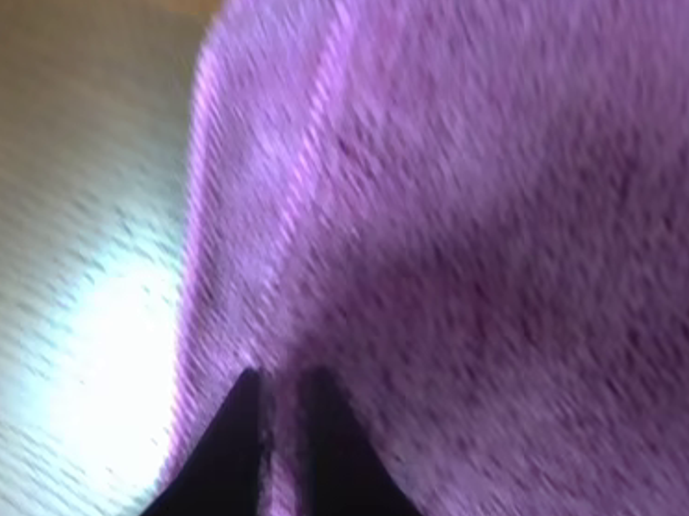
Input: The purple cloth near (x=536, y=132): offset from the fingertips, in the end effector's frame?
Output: 1.8 in right / 1.5 in up / 1.1 in forward.
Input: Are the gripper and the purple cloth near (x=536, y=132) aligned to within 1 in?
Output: No.
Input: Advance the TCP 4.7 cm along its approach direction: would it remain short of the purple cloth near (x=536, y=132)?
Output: No.
